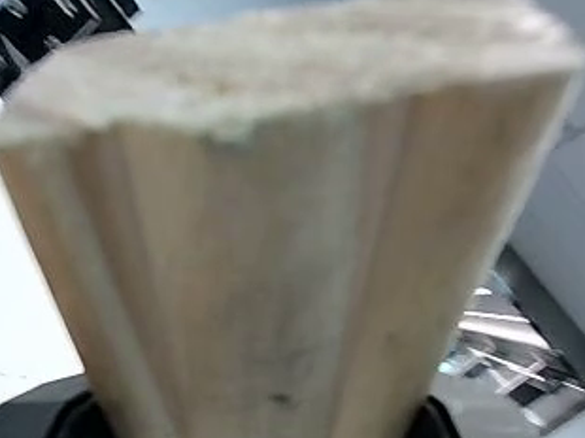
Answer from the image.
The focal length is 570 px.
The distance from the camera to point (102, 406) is 7.2 centimetres.
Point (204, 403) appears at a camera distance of 6.6 centimetres.
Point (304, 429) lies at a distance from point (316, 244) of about 2.8 centimetres.
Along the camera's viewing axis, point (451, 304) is 6.3 centimetres out.
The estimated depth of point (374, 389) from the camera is 6.8 centimetres.
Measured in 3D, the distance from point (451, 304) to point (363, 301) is 1.1 centimetres.
